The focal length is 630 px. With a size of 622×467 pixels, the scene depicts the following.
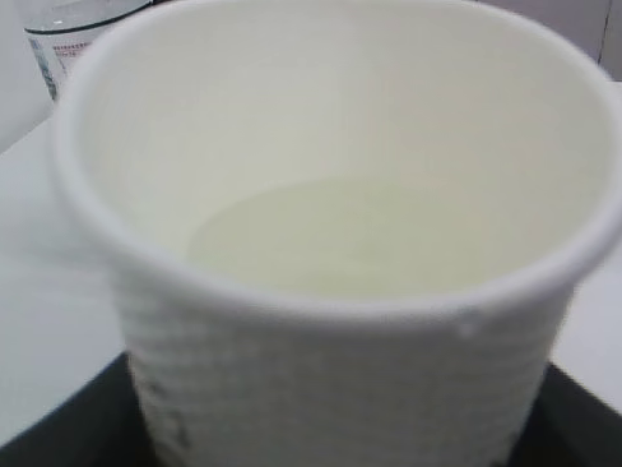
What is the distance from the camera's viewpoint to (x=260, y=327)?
6.4cm

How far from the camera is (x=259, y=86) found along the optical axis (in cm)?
12.5

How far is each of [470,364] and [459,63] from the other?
0.066 metres

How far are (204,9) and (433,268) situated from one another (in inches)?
2.82

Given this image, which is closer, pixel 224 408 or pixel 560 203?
pixel 224 408

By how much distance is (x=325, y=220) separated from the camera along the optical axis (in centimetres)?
14.1

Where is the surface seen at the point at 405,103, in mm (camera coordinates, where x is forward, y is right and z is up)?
(126, 19, 26)

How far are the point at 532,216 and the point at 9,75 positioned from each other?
562 millimetres

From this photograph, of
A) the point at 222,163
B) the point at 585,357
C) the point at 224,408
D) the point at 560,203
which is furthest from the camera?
the point at 585,357

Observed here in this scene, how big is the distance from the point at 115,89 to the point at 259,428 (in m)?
0.058

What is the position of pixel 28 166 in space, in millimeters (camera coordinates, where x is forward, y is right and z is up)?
(529, -236, 56)

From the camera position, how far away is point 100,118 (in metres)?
0.096

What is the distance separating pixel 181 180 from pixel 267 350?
0.064 meters

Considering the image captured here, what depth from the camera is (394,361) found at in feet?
0.215

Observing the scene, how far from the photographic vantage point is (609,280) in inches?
14.24

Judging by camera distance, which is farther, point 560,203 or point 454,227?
point 454,227

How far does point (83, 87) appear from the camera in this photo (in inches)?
3.62

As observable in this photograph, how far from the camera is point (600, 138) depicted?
0.089 metres

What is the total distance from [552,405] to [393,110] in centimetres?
6.5

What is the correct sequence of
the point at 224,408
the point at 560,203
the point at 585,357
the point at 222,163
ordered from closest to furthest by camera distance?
the point at 224,408, the point at 560,203, the point at 222,163, the point at 585,357

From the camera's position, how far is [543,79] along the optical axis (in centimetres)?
10.2

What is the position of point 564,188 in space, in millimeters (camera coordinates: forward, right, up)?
(99, 40, 7)
